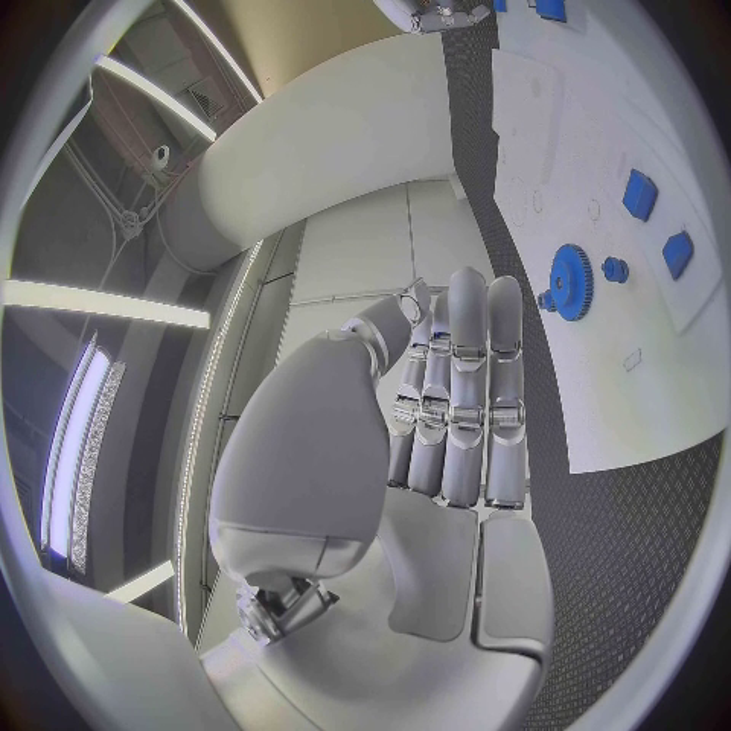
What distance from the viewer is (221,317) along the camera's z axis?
1345 mm

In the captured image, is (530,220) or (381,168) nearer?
(530,220)

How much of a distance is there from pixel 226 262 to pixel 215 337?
0.684 metres

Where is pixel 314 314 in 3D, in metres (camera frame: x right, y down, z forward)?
(-0.330, -0.261, 1.225)

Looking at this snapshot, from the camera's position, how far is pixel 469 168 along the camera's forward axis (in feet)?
1.290

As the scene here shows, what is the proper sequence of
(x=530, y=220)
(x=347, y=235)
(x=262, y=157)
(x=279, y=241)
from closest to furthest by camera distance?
(x=530, y=220) < (x=262, y=157) < (x=347, y=235) < (x=279, y=241)

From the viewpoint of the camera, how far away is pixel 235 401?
1.464 m

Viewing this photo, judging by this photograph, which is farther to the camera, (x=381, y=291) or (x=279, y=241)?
(x=279, y=241)

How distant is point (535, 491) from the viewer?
0.845ft

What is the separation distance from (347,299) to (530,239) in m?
1.059

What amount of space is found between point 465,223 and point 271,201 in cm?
133.3

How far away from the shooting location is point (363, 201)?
4.727 feet

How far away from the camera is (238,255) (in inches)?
61.06

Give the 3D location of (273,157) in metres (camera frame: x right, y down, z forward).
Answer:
(-0.587, -1.038, 0.953)

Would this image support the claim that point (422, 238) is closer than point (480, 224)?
No

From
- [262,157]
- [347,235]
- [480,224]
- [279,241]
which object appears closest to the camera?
[480,224]

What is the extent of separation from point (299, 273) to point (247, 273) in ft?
2.411

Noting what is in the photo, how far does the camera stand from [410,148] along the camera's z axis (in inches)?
39.86

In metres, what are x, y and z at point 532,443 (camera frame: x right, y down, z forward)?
(0.278, 0.104, 0.281)

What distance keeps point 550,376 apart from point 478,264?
103.7 cm

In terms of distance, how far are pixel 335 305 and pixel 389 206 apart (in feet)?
2.467

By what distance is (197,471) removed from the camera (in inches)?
42.38

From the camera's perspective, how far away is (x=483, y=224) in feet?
1.246
